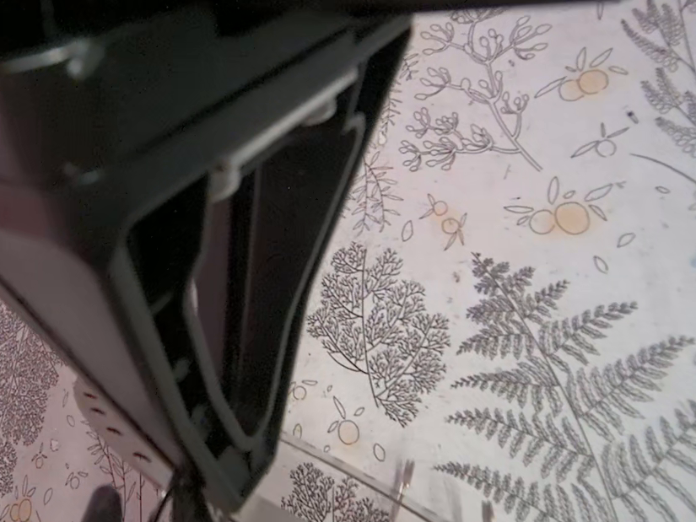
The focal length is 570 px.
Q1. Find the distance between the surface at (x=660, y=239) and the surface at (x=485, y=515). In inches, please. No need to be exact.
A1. 5 inches

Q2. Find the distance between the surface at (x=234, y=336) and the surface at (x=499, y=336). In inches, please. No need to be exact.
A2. 7 inches

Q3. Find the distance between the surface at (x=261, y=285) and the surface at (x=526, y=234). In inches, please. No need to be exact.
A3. 8 inches

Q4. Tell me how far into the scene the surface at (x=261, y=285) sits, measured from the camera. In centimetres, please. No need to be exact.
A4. 10 centimetres

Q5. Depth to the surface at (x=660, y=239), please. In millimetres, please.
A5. 264 millimetres

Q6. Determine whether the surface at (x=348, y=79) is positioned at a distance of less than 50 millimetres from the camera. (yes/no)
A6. No

